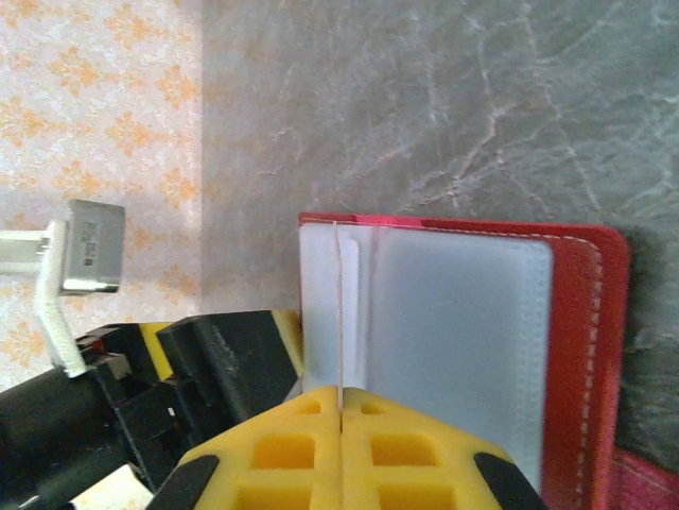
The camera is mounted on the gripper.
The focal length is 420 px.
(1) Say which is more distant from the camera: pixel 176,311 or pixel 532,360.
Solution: pixel 176,311
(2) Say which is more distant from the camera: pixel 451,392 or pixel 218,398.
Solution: pixel 218,398
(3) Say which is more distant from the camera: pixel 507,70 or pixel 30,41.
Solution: pixel 30,41
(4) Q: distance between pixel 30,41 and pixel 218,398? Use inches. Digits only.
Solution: 22.8
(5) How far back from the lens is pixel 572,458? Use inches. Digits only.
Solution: 3.2
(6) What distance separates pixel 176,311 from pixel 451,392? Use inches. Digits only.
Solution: 22.8
